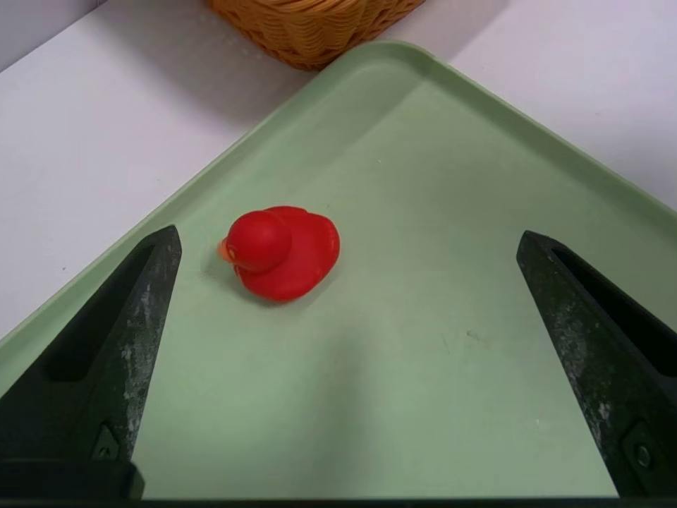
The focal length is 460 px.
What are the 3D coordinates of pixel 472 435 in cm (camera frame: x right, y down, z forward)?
(5.7, 7.8, 19.7)

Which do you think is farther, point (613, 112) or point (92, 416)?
point (613, 112)

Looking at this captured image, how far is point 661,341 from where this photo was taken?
0.280 ft

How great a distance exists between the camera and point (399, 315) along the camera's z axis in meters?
0.217

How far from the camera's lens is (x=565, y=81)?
0.270m

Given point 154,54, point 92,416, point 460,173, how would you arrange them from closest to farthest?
1. point 92,416
2. point 460,173
3. point 154,54

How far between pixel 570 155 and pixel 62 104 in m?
0.294

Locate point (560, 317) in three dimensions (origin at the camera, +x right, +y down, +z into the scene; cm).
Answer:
(5.0, 1.4, 10.4)

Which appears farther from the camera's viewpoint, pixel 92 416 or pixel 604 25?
pixel 604 25

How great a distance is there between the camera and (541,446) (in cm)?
19.5

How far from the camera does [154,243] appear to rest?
108mm

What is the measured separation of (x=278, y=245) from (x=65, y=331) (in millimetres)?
116

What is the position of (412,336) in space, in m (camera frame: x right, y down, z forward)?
(0.034, 0.038, 0.213)

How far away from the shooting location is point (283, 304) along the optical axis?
0.719ft

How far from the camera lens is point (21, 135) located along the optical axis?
261 millimetres

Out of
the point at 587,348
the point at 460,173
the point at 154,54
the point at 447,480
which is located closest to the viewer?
the point at 587,348

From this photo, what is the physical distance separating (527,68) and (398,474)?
236 mm

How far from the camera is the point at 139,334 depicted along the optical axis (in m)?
0.090

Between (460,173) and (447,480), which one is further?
(460,173)

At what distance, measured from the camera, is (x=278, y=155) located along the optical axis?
0.251 m

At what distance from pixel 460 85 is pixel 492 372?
156mm

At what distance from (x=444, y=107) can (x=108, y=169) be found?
0.195 metres

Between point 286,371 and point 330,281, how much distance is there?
0.157 ft
